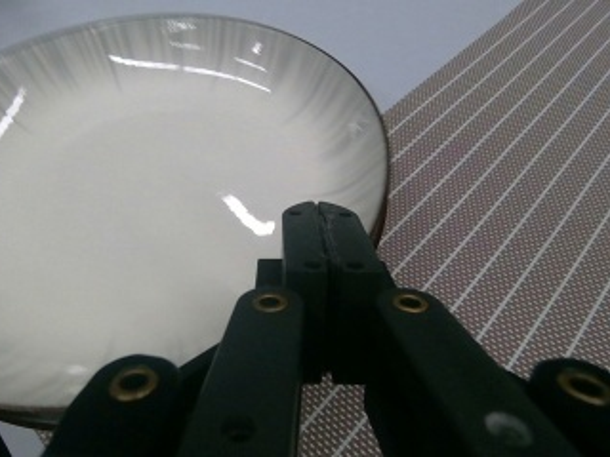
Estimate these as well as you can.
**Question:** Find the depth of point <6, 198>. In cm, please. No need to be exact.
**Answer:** 18 centimeters

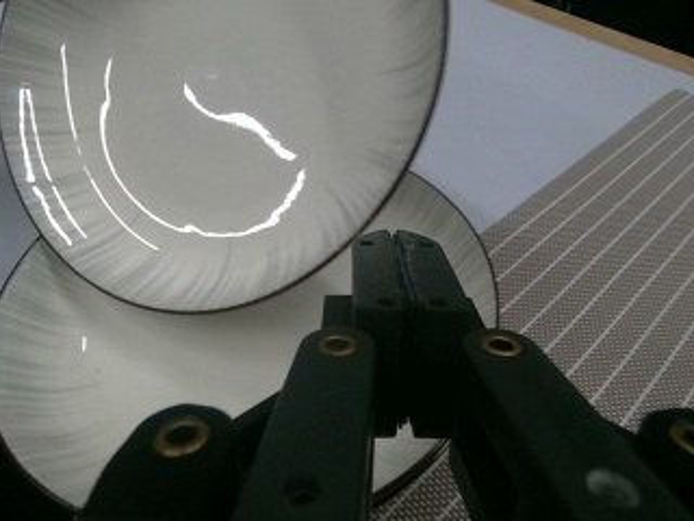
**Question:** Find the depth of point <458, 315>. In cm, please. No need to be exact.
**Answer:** 8 centimeters

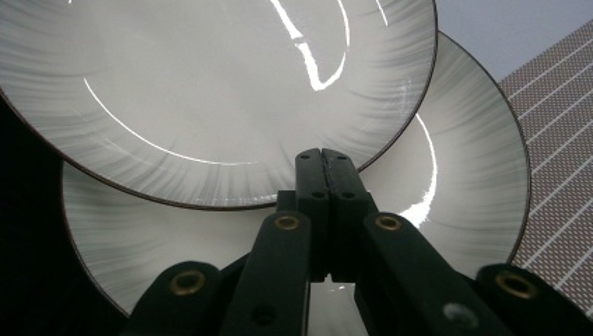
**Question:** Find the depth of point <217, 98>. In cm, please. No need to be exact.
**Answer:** 16 centimeters

